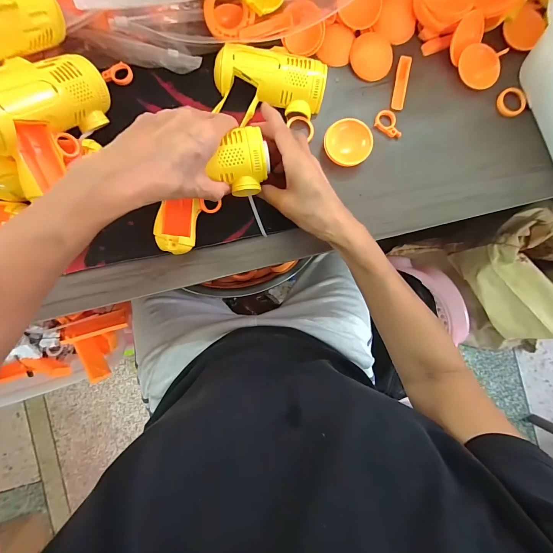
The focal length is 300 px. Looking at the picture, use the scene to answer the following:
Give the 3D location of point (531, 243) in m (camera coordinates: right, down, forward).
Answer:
(0.621, -0.081, 0.736)

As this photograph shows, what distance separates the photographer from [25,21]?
0.274 meters

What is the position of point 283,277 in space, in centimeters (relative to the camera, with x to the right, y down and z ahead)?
(1.2, 0.1, 54.9)

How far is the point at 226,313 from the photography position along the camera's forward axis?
0.522 meters

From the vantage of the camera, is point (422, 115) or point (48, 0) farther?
point (422, 115)

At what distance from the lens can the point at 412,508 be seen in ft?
0.546

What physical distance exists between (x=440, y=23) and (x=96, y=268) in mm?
491

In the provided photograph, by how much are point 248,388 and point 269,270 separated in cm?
30.5

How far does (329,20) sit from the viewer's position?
0.365 m

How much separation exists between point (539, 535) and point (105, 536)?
0.237 metres

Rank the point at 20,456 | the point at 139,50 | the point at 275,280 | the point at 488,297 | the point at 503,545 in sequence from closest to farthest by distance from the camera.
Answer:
the point at 503,545, the point at 139,50, the point at 275,280, the point at 488,297, the point at 20,456

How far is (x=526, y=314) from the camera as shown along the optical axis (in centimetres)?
67.2

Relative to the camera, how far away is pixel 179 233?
1.132ft

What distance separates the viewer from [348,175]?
1.234 feet

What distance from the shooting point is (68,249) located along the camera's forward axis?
0.716ft

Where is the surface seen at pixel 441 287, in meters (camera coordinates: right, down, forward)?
(0.364, 0.024, 0.668)

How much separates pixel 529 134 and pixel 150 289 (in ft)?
1.679

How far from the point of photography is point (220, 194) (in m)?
0.311

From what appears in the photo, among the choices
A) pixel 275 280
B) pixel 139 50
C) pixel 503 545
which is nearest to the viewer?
pixel 503 545

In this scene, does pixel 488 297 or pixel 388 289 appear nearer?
pixel 388 289

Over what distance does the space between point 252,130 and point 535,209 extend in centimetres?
63.7

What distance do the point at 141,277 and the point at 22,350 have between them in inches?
12.85

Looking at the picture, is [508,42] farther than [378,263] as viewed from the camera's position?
Yes
